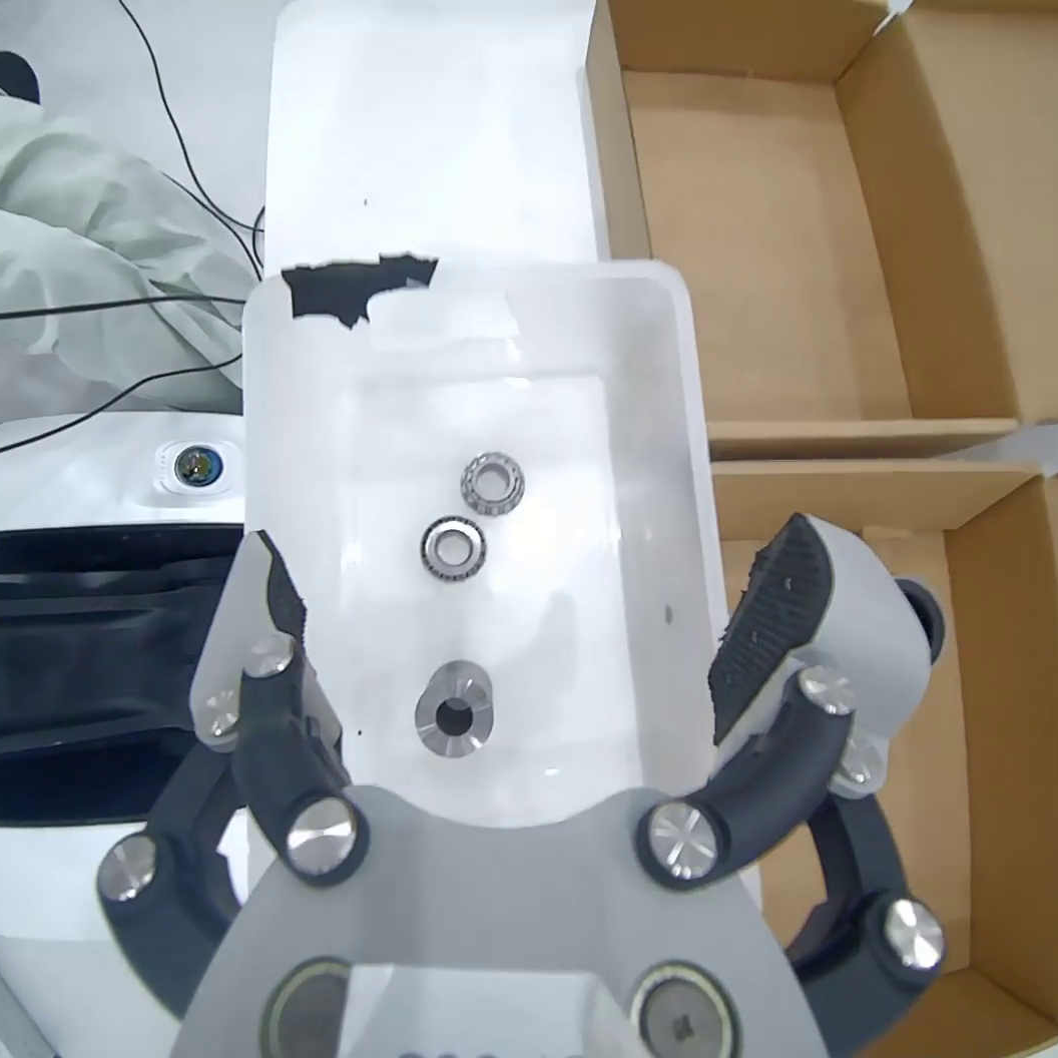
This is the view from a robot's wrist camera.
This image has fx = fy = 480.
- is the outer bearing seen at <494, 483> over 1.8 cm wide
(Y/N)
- Y.
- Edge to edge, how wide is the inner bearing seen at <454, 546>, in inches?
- 1.4 in.
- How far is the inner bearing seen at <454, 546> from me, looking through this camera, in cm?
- 28.9 cm.
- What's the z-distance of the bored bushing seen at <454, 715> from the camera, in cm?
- 23.0 cm.
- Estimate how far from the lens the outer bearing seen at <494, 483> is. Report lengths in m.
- 0.292 m.
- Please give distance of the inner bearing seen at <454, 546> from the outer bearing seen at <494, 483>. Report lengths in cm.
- 4.5 cm.
